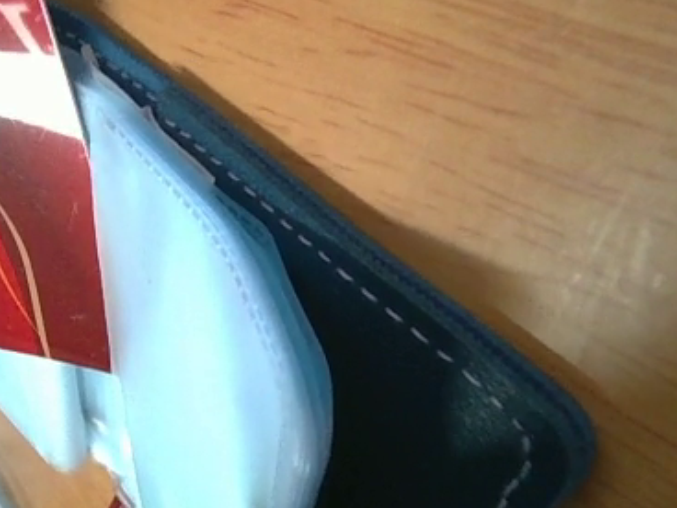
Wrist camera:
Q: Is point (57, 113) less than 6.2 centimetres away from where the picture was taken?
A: No.
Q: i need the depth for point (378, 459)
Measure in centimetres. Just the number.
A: 7.4
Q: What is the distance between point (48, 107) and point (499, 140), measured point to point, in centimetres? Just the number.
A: 6.0
